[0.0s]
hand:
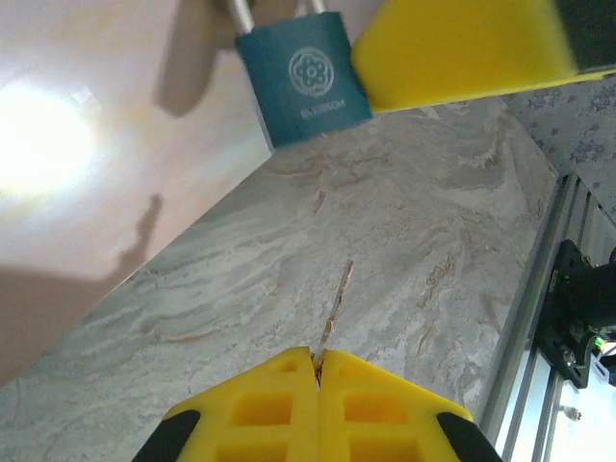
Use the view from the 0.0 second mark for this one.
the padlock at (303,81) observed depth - 79mm.
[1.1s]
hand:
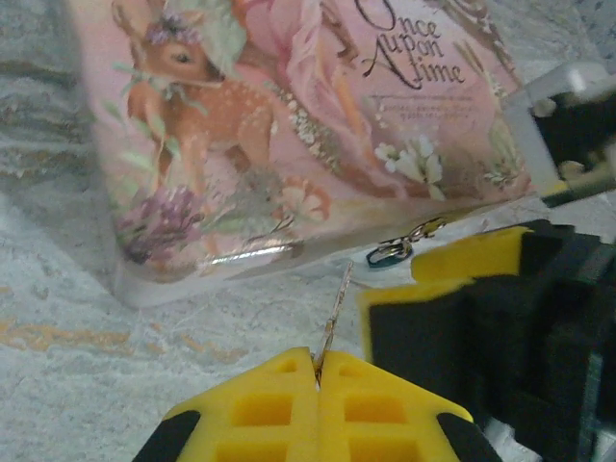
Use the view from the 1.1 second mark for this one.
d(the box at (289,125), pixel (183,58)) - 40mm.
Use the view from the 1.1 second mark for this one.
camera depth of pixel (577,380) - 96mm.
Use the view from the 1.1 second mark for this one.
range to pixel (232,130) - 122mm.
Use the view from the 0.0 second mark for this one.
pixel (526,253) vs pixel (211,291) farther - Pixel (526,253).
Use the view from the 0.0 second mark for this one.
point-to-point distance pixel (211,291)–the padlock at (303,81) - 158mm.
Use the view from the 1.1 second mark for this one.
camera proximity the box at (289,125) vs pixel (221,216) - Pixel (221,216).
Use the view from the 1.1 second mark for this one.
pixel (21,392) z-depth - 142mm.
